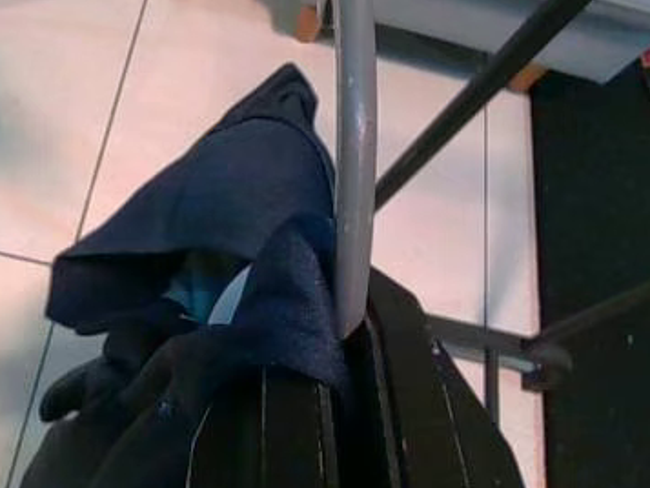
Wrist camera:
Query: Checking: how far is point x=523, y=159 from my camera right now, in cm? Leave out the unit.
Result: 106.7
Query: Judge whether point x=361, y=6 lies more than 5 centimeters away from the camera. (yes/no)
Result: Yes
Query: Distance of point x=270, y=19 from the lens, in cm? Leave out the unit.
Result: 101.6
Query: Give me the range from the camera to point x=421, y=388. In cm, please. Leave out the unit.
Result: 7.9
